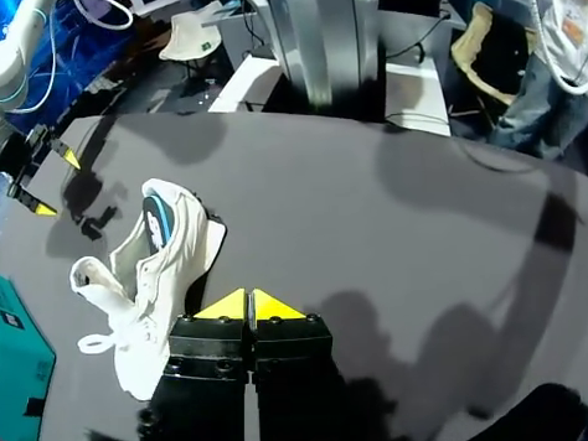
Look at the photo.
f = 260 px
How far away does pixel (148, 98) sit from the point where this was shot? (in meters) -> about 1.996 m
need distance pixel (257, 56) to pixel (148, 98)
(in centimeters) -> about 162.5 cm
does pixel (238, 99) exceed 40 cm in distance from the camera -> yes
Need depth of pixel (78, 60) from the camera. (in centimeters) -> about 143.5 cm
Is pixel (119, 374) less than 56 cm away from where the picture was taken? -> yes
